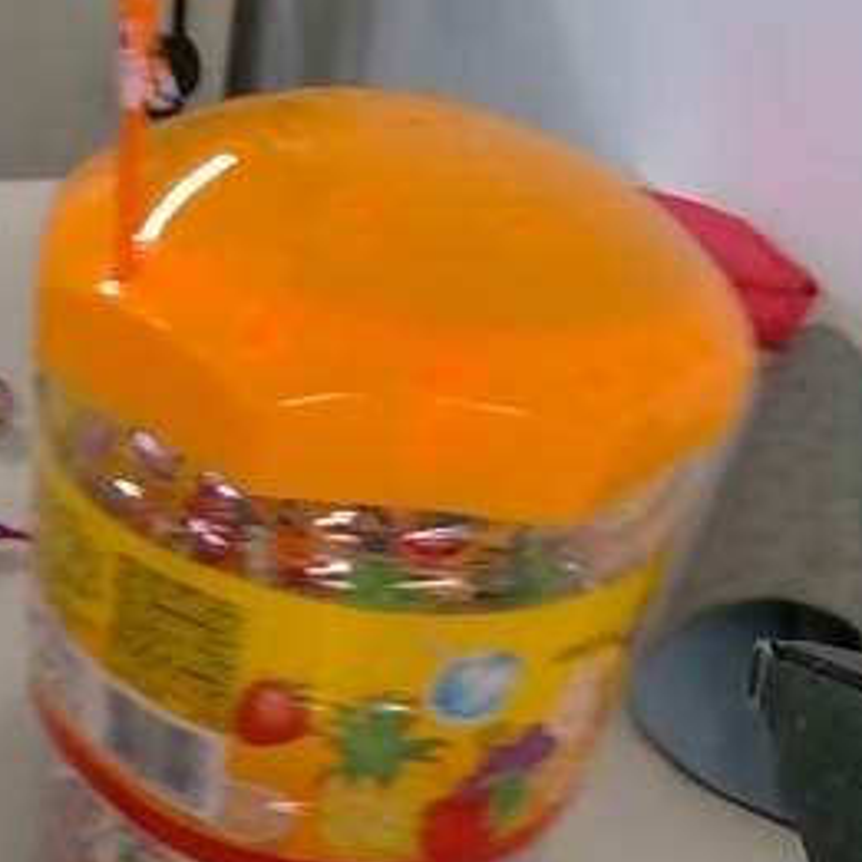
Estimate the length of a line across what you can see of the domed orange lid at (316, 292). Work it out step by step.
Actual span ≈ 13.5 cm
Edge pixels: (45, 264), (748, 338)
Apparent span = √((748 - 45)² + (338 - 264)²) = 707 px
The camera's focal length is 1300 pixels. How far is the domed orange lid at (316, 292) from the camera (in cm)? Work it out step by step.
Distance = focal length × actual span / apparent span = 1300 × 13.5 / 707 = 24.8 cm
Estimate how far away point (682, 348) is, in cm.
23.3
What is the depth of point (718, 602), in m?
0.418
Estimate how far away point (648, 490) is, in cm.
23.9
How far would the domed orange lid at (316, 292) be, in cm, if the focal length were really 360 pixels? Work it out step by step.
Distance = focal length × actual span / apparent span = 360 × 13.5 / 707 = 6.9 cm
